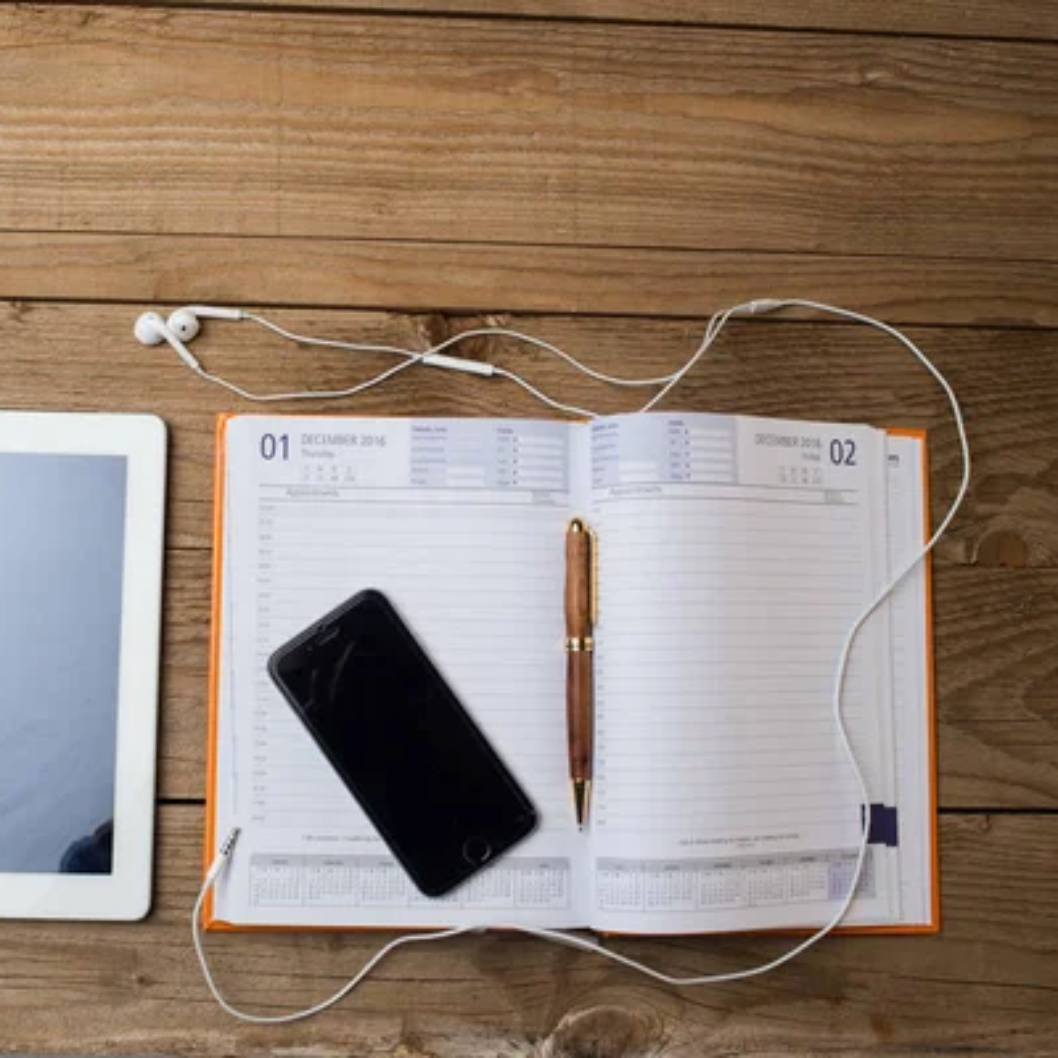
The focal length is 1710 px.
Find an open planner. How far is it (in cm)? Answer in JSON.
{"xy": [667, 662], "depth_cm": 79.5}
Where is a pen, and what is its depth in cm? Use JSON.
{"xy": [580, 659], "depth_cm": 79.9}
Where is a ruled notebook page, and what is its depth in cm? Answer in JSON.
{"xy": [733, 670], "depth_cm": 80.1}
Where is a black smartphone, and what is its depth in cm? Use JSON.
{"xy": [403, 744], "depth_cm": 80.2}
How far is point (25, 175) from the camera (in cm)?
84.3
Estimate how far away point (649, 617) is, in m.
0.796
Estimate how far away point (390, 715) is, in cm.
80.4
